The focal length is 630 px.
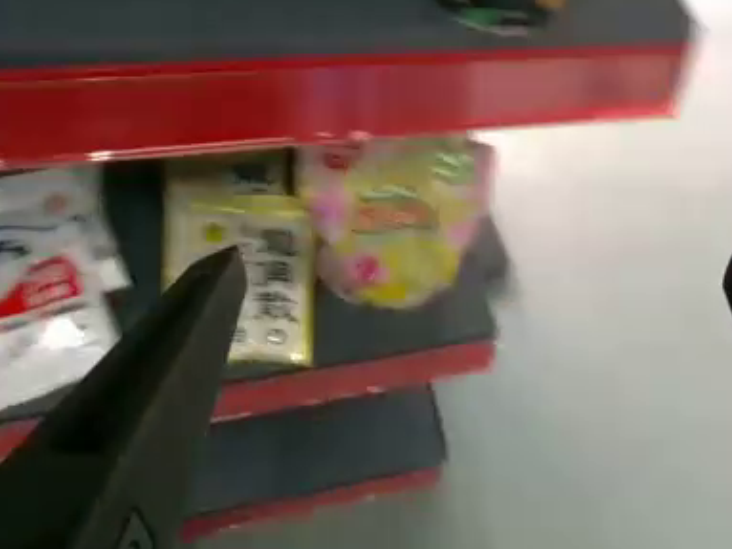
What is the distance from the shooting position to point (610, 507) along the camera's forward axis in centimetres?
118.2

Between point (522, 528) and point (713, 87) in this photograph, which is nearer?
point (522, 528)

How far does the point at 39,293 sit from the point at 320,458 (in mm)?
544

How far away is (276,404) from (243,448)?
0.40 m

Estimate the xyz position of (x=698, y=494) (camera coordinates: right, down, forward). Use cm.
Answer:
(68.2, 45.2, 121.0)

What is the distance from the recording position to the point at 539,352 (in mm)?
1311

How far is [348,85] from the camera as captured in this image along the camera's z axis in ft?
0.94

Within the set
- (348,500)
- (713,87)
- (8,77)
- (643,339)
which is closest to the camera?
(8,77)

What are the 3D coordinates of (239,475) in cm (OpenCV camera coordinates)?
(-19.6, 31.6, 100.6)

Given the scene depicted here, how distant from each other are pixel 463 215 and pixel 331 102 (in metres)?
0.33

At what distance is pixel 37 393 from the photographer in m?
0.60

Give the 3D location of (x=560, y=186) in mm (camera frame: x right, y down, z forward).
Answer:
(477, -215, 1498)

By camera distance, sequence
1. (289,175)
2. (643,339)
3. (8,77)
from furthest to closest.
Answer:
(643,339) → (289,175) → (8,77)

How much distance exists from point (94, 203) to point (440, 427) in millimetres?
651

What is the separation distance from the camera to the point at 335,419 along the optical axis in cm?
105.1

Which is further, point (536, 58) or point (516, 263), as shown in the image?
point (516, 263)

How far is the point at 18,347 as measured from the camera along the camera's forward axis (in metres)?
0.61

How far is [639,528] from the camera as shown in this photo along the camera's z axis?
1168mm

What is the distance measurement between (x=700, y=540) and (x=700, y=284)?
59.3 centimetres

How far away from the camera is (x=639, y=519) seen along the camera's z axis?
3.858 ft

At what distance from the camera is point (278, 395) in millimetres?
657

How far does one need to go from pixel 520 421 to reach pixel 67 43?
1.14 meters

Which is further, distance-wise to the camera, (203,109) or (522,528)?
(522,528)
